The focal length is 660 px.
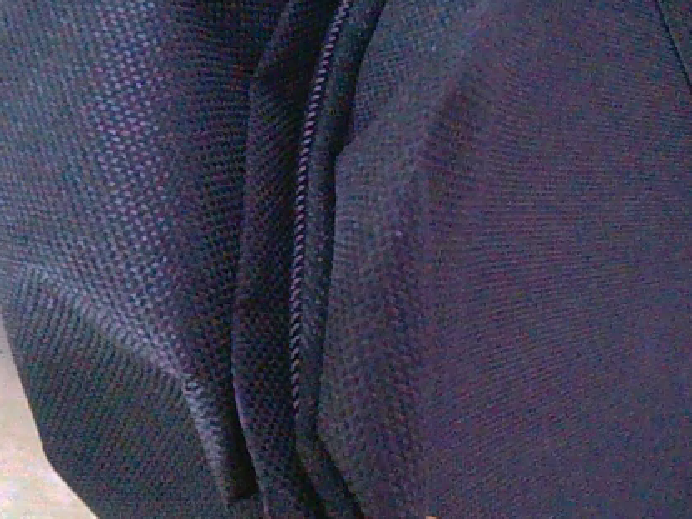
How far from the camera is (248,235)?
0.09m

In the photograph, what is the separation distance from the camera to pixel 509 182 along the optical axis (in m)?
0.17

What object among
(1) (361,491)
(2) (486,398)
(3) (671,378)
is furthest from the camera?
(3) (671,378)

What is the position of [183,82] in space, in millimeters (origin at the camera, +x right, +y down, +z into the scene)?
(-21, -23, 86)

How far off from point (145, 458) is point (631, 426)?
19.0cm

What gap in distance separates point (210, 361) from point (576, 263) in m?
0.15

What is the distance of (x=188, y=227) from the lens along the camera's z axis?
82 millimetres

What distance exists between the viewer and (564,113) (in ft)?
0.62

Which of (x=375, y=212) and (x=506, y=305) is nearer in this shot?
(x=375, y=212)

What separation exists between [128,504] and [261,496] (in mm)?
32

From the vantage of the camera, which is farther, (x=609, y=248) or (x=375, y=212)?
(x=609, y=248)

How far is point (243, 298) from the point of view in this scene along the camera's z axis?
0.08 meters

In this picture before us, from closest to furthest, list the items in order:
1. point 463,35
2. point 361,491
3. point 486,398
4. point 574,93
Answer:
point 361,491 → point 463,35 → point 486,398 → point 574,93

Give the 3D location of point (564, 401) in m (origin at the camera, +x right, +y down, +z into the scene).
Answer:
(0.067, 0.043, 0.194)

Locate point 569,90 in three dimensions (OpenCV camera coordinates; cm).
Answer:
(6.5, -4.9, 19.0)

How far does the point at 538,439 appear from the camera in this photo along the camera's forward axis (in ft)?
0.61

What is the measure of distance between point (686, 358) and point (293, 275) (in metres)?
0.23

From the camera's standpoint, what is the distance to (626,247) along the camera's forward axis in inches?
8.53

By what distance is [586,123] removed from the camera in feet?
0.65

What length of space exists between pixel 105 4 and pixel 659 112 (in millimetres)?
197

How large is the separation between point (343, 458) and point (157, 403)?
1.08 inches

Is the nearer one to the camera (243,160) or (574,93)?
(243,160)

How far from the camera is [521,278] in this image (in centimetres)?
17.5
